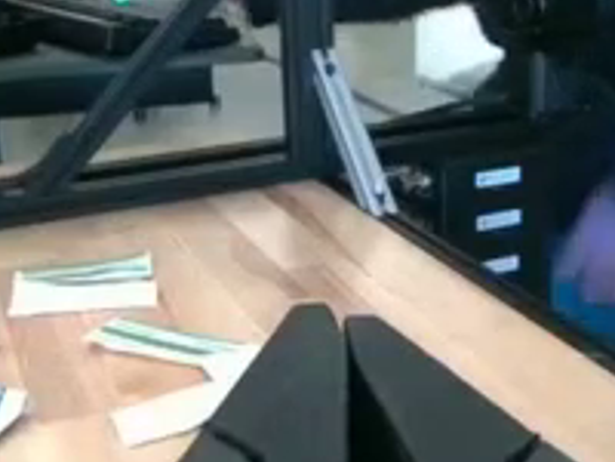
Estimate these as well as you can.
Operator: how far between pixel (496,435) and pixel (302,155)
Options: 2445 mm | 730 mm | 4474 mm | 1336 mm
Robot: 730 mm
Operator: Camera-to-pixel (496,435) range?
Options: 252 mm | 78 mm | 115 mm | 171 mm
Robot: 78 mm
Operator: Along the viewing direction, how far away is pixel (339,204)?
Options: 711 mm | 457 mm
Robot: 711 mm
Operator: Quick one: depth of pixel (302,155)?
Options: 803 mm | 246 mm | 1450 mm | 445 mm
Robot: 803 mm
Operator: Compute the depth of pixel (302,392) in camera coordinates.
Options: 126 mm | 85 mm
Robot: 85 mm
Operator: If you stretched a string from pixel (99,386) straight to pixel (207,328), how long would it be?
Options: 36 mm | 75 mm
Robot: 75 mm
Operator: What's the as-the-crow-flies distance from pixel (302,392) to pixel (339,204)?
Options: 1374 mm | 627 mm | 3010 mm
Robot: 627 mm
